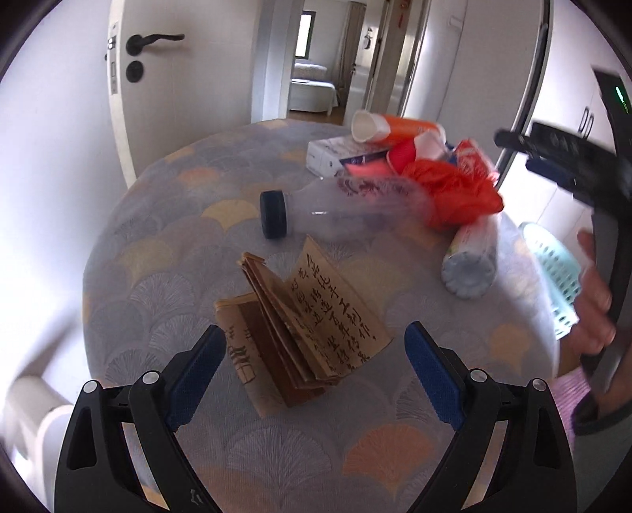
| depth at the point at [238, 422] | 11 cm |
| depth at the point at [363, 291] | 18 cm |
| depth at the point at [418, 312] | 17 cm |
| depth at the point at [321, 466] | 10 cm |
